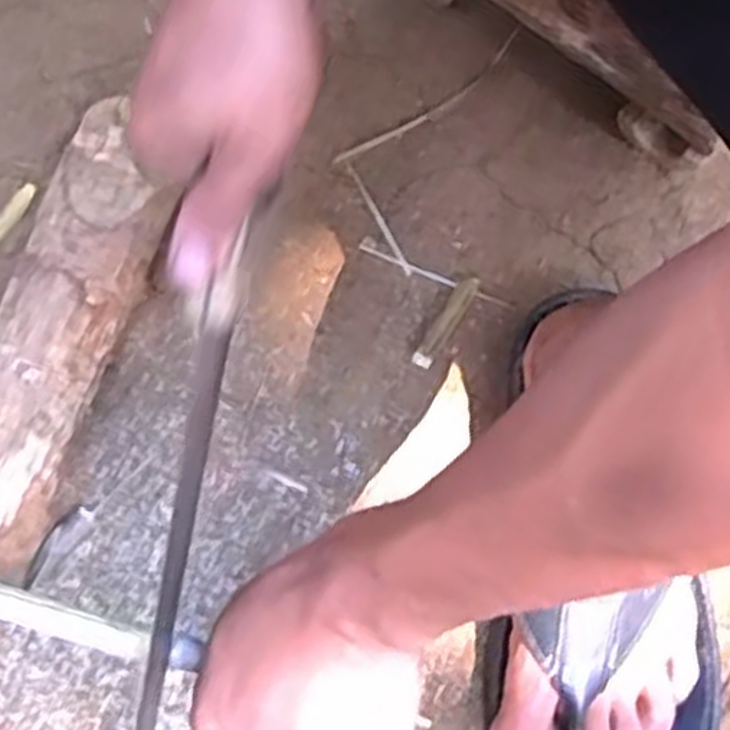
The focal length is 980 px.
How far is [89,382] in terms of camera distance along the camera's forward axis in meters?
0.522

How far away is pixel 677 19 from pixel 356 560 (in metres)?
0.235

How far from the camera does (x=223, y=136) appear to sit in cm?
35.7

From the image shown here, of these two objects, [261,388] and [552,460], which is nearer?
[552,460]

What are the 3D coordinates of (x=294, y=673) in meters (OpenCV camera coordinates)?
(-0.027, 0.119, 0.390)

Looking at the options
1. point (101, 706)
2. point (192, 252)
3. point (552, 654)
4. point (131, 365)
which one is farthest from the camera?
point (131, 365)

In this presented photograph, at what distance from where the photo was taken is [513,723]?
0.465m

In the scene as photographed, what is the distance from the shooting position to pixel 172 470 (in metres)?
0.544

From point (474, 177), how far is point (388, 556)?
0.320 meters

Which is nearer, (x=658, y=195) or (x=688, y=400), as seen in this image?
(x=688, y=400)

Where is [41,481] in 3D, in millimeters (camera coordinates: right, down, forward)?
(-161, 58, 500)

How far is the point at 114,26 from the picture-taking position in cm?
64.7

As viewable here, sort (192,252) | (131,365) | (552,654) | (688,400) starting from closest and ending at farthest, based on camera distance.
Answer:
(688,400) < (192,252) < (552,654) < (131,365)

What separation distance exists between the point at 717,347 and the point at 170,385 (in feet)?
1.228

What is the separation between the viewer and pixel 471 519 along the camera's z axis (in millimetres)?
309

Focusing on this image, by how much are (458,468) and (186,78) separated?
169mm

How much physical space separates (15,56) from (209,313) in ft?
1.149

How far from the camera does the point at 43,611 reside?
0.442 meters

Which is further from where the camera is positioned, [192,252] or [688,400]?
[192,252]

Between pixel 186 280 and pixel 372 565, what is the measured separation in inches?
5.03

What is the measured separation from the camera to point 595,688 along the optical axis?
455 millimetres

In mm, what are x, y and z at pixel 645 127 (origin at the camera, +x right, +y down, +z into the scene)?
(171, -145, 586)

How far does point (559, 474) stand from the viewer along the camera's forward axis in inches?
11.03
